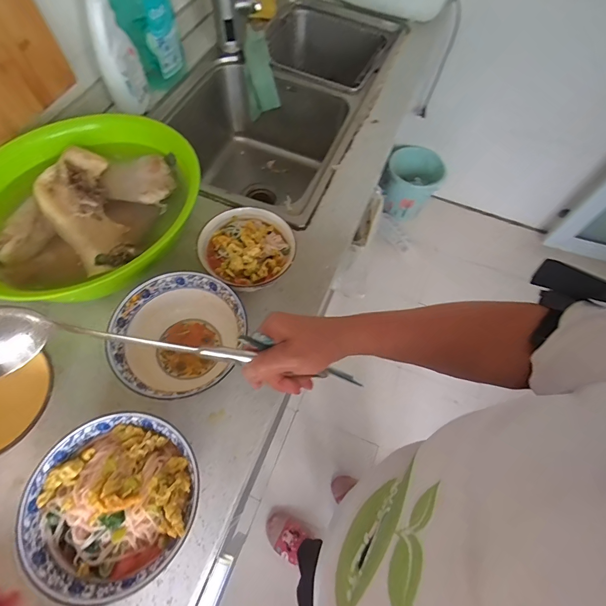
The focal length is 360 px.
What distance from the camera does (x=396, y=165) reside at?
4.903 ft

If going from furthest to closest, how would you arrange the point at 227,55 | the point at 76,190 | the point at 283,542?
the point at 283,542, the point at 227,55, the point at 76,190

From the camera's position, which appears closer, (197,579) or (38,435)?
(197,579)

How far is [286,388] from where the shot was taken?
375 mm

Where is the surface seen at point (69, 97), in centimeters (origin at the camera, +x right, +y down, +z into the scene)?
(-45.5, -40.0, 70.3)

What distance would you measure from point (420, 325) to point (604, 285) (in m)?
0.16

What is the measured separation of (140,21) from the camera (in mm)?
677

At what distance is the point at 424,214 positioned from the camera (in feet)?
5.12

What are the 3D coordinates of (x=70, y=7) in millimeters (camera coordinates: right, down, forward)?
(-402, -511, 624)

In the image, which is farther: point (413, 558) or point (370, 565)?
point (370, 565)

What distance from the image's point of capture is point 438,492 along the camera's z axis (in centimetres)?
23.1

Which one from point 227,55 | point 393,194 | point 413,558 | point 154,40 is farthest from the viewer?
point 393,194

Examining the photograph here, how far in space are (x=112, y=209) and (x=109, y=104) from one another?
32.8cm

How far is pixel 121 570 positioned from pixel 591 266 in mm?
1906

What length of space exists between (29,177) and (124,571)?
1.820 ft

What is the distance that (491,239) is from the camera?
1571 millimetres

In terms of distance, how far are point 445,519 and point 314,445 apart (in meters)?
1.04

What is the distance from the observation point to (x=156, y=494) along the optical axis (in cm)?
38.2

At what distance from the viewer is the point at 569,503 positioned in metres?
0.17

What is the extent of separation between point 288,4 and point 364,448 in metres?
1.32

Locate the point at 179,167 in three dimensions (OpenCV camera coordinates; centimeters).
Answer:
(-21.1, -23.2, 61.7)

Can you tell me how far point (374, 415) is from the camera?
1176 millimetres

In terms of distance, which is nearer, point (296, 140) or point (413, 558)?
point (413, 558)
